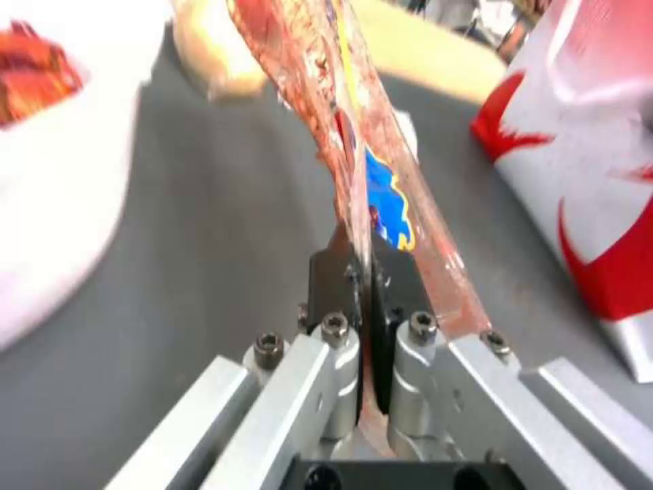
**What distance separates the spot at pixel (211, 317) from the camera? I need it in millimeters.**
Approx. 172 mm

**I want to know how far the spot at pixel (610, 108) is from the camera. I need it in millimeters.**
Approx. 273 mm

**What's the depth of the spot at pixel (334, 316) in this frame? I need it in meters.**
Approx. 0.098 m

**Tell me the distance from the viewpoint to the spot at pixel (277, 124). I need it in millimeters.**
Approx. 275 mm

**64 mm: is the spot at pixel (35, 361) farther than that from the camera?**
Yep

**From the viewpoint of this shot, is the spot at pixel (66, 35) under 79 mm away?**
Nope

